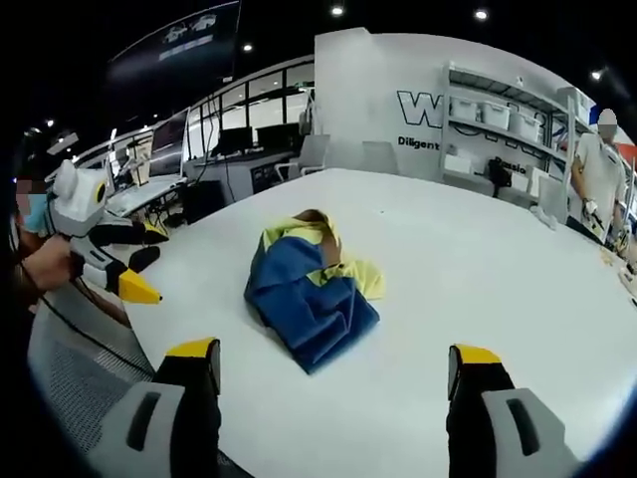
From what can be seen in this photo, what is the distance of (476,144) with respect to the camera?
1837 mm

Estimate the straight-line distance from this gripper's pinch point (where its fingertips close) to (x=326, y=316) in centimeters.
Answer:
9.9

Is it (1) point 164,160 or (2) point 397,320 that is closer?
(2) point 397,320

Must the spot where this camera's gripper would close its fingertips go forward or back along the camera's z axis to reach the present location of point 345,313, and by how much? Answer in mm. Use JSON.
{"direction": "forward", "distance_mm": 107}

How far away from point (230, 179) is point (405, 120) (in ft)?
7.350

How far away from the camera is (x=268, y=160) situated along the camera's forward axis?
2132 mm

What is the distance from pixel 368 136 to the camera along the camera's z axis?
240.8 cm

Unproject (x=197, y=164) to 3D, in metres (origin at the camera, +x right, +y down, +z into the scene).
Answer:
(-1.872, -1.187, 2.357)

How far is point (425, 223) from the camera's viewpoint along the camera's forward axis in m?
0.510

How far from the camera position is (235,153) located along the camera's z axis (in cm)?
248.9

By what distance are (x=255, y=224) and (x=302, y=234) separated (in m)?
0.292

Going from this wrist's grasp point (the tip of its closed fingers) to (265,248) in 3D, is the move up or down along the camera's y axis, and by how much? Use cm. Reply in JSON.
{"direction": "up", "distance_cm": 5.6}

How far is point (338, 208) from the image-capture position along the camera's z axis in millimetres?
597

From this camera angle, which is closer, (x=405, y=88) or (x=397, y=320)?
(x=397, y=320)

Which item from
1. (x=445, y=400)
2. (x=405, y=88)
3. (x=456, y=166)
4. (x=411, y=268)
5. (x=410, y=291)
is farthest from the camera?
(x=405, y=88)

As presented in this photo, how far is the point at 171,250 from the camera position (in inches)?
16.20

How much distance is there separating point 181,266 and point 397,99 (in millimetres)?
2798

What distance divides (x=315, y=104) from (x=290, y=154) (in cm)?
74.2

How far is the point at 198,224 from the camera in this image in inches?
21.21

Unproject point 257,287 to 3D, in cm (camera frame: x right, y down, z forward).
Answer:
(-8.6, 4.5, 23.3)

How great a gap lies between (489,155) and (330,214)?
98.68 inches

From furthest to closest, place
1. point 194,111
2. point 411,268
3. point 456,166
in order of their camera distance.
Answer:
1. point 194,111
2. point 456,166
3. point 411,268

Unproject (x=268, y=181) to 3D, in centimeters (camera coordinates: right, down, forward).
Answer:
(-69.7, -75.5, 220.5)

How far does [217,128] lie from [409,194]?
4.864 metres

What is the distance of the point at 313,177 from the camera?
0.985 meters

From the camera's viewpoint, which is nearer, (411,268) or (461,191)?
(411,268)

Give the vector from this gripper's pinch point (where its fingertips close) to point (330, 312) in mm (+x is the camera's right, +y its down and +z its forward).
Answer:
(-10, 16, 101)
